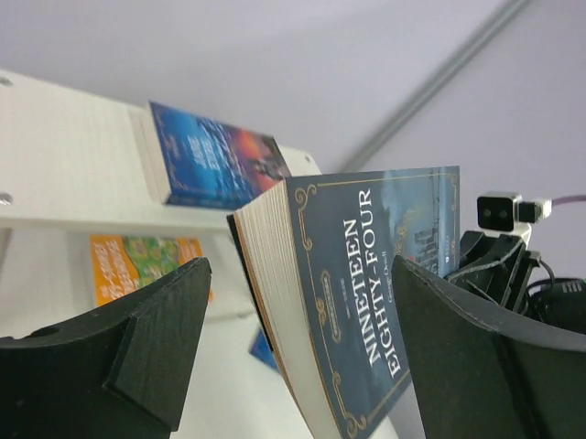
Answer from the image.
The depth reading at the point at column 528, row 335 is 0.07 m.
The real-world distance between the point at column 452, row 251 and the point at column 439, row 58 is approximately 0.72 m.
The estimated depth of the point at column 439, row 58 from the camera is 0.87 m.
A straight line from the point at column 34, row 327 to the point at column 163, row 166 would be 0.32 m long.
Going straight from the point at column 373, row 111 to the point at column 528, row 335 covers 0.92 m.
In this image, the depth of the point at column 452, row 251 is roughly 0.32 m.
